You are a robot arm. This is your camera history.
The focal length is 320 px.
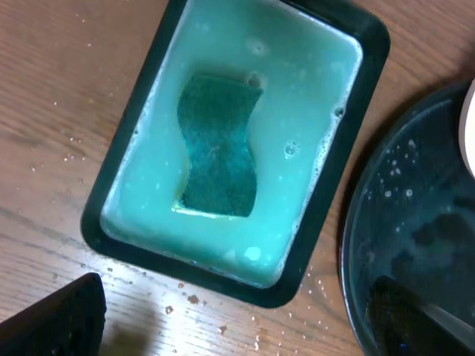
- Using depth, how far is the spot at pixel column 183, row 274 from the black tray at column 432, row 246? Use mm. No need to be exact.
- approximately 257 millimetres
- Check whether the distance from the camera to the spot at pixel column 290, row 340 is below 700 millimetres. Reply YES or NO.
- YES
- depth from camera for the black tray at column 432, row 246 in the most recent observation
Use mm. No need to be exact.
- approximately 333 millimetres
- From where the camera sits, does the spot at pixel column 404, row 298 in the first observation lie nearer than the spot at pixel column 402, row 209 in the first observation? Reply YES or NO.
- YES
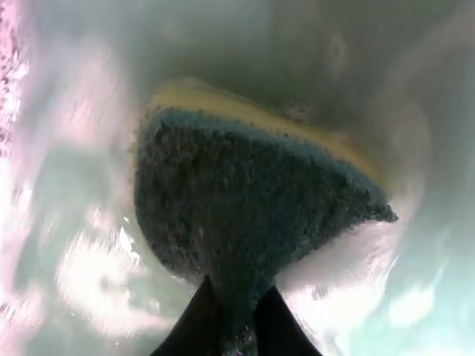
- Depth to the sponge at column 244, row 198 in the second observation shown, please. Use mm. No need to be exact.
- approximately 73 millimetres
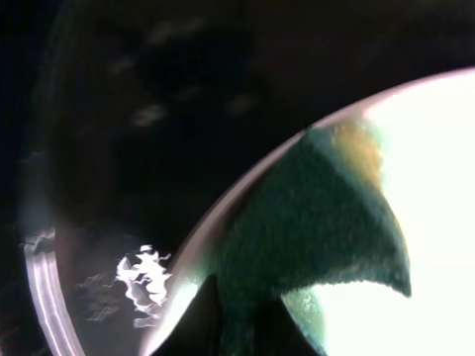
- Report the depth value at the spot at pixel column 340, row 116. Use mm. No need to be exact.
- approximately 90 millimetres
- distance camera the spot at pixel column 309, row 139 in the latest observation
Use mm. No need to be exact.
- approximately 89 millimetres
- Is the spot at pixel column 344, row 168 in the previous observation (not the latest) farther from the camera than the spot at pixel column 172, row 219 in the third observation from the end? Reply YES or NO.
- NO
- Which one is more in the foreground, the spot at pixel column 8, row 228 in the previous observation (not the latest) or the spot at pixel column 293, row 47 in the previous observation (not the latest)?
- the spot at pixel column 293, row 47 in the previous observation (not the latest)
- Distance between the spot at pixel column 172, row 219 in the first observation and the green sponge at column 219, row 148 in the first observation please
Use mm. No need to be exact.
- approximately 76 millimetres
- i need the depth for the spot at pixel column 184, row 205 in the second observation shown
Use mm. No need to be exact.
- approximately 77 millimetres
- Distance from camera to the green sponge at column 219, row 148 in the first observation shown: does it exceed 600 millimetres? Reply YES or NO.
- NO
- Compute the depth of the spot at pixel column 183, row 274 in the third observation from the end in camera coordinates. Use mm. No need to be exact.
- approximately 282 millimetres
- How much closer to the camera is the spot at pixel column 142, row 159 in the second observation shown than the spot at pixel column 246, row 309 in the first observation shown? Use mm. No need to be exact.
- 230 millimetres
